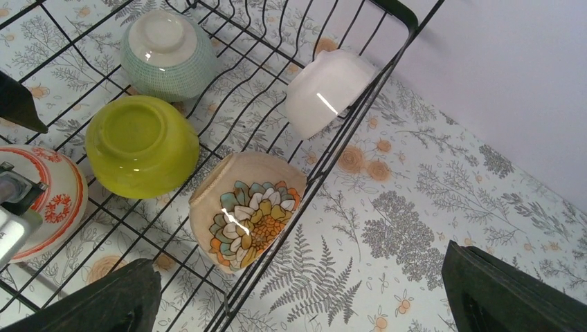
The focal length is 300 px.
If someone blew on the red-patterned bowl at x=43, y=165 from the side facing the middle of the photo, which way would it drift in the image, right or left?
left
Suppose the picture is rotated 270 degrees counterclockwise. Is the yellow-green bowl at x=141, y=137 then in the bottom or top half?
top
